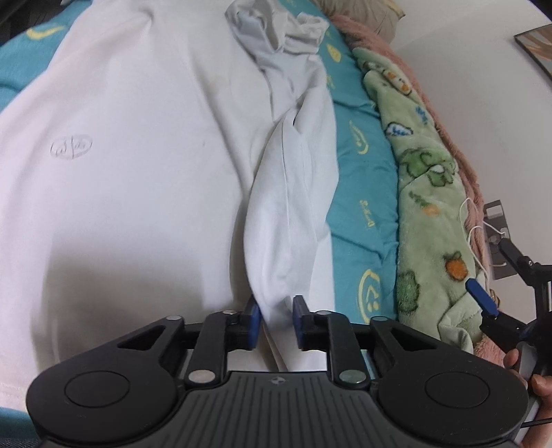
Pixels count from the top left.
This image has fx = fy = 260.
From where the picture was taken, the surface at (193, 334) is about 0.090 m away.
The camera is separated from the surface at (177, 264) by 0.155 m.
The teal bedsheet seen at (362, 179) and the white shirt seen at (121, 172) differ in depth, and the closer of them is the white shirt.
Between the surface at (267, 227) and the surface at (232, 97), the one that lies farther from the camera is the surface at (232, 97).
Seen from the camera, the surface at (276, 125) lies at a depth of 0.252 m.
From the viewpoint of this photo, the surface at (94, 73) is 0.128 m away.
